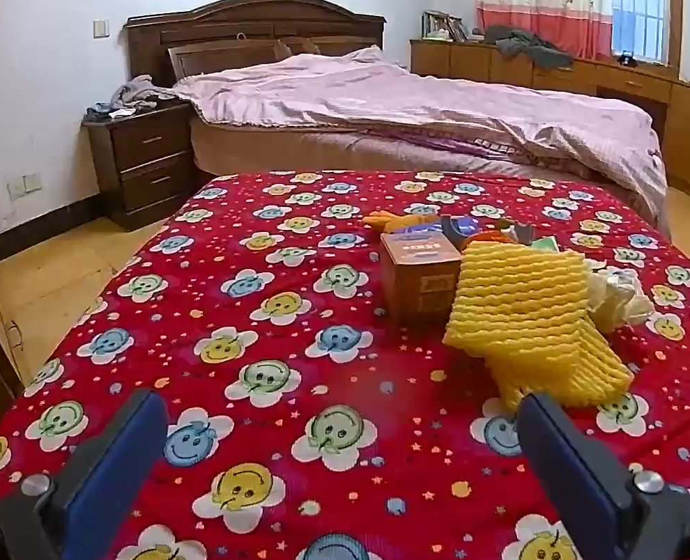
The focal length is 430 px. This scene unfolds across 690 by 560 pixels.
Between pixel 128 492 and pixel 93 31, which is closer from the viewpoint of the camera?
pixel 128 492

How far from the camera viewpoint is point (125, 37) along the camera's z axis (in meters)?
1.684

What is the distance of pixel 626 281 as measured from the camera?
0.782 ft

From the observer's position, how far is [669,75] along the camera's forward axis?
2.384m

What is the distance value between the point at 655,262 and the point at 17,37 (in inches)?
88.99

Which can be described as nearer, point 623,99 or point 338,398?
point 338,398

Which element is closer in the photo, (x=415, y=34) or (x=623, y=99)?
(x=623, y=99)

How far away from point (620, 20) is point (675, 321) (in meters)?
3.796

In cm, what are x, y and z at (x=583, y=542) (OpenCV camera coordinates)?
(4.8, 5.4, 6.5)

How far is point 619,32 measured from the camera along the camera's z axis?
260.5 cm

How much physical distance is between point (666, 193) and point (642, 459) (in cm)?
95.5

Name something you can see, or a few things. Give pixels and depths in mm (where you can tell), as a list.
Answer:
- brown carton [417, 278]: 263 mm
- dark nightstand [141, 159]: 1689 mm
- red smiley-flower cloth [281, 368]: 246 mm
- yellow foam fruit net [532, 320]
- pink quilt [420, 111]: 1277 mm

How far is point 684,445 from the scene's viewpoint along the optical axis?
0.168m

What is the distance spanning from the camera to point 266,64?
7.108 ft

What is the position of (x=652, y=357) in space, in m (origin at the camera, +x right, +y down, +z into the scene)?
(0.207, 0.053, 0.231)

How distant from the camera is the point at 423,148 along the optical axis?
3.845 ft

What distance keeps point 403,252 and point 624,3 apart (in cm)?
393.6

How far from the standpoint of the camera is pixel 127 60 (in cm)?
174.7
